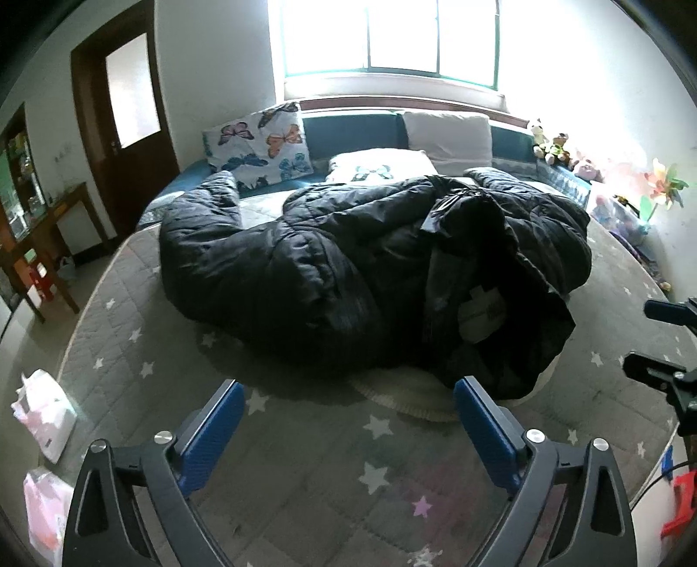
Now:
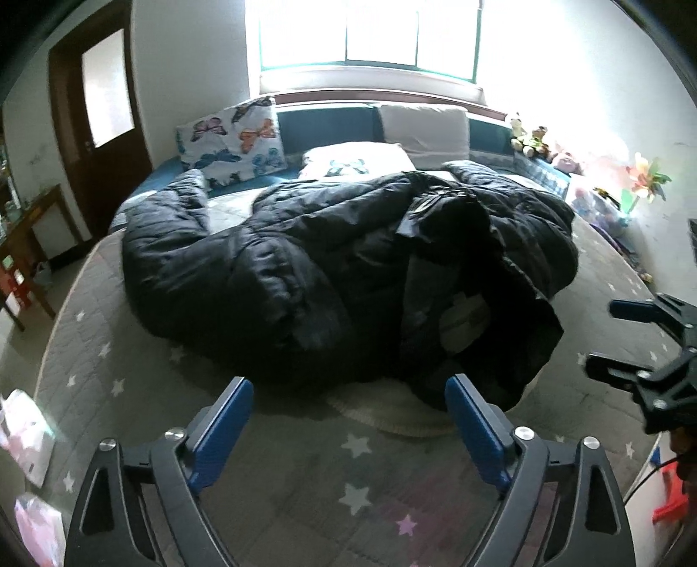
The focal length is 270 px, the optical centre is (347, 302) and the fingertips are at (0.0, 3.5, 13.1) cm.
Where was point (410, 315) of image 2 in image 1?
[432, 301]
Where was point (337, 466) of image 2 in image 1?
[358, 446]
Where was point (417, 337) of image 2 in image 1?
[437, 321]
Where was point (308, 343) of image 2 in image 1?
[338, 325]
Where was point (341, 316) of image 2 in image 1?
[369, 304]
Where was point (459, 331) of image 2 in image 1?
[477, 322]
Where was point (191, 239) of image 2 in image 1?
[229, 231]
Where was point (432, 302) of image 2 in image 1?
[452, 289]
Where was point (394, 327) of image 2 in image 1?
[417, 313]
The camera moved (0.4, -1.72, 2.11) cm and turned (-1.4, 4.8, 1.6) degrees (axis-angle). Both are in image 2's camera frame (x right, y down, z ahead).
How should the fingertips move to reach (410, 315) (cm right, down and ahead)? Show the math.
Match in image 1: (432, 301)
Lens distortion: small
With the camera's turn undone = (432, 301) rotated by (1.4, -4.8, -1.6) degrees = (408, 292)
Shift in y = 292 - 315 = -23 px
Pixels from centre = 292 - 302 = -10 px
Depth = (focal length * move down - pixels from centre * move ahead) / shift = (270 * (-1.72) - (-10) * 2.11) / (-23) = (-464.4 - (-21.1)) / (-23) = -443.3 / (-23) = 19.3 cm
Right of the camera = (x - centre x) * depth / focal length = (410 - 347) * 19.3 / 270 = 4.5 cm
Down from the camera = (y - centre y) * depth / focal length = (315 - 302) * 19.3 / 270 = 0.9 cm
From the fingertips = (right, down, depth) - fingertips = (4.5, 0.9, 19.3) - (0.0, 3.5, 13.1) = (4.5, -2.6, 6.2) cm
Would closing now pinch that exact spot? no
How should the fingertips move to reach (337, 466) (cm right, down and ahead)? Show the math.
Match in image 1: (358, 446)
Lens distortion: too large to triangulate
Estimated depth: about 20.4 cm
Right of the camera: about -0.9 cm
Down from the camera: about 14.4 cm
From the fingertips = (right, down, depth) - fingertips = (-0.9, 14.4, 20.4) - (0.0, 3.5, 13.1) = (-0.9, 10.9, 7.3) cm
Would closing now pinch that exact spot? no
